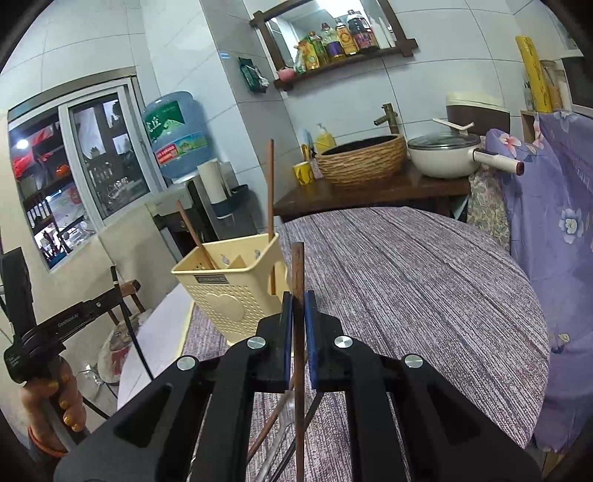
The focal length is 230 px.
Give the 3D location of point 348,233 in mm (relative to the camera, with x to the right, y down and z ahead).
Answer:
(120, -15, 530)

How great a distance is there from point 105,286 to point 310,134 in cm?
127.6

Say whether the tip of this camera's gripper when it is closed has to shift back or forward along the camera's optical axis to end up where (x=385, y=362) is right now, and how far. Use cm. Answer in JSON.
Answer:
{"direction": "back", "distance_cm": 6.4}

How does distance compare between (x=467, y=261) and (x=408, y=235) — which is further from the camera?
(x=408, y=235)

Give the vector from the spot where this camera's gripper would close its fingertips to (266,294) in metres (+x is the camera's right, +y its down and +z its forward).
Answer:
(-0.033, 0.020, 0.100)

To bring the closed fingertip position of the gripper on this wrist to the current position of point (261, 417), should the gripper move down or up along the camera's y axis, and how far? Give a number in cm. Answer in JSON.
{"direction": "down", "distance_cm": 17.1}

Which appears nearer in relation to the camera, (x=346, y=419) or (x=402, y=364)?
(x=402, y=364)

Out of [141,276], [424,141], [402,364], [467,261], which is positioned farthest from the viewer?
[141,276]

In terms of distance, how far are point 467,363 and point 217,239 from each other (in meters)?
0.927

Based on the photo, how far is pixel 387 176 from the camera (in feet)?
2.496

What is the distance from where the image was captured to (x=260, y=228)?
1.128 meters

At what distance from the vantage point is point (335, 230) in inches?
22.25

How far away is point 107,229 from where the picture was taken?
0.750 metres

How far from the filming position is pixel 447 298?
265 mm

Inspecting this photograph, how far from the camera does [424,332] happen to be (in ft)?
0.777

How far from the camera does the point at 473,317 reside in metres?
0.217

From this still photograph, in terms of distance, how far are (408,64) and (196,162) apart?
1.086m

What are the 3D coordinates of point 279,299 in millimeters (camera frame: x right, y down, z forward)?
(-20, 67, 249)

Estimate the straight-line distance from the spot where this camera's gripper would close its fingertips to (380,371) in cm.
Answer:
7.5

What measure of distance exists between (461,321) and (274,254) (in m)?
0.253

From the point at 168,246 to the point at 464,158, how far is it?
1293 mm

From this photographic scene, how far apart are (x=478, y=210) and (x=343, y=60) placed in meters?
0.845

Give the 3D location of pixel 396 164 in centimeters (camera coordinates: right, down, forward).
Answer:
(35.8, -27.1, 74.1)

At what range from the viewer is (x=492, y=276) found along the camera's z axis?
0.253m

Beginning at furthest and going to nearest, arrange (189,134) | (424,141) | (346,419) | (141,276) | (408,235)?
(141,276)
(189,134)
(424,141)
(408,235)
(346,419)

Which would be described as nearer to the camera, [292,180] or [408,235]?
[408,235]

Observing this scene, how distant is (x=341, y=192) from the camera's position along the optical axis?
83.0 centimetres
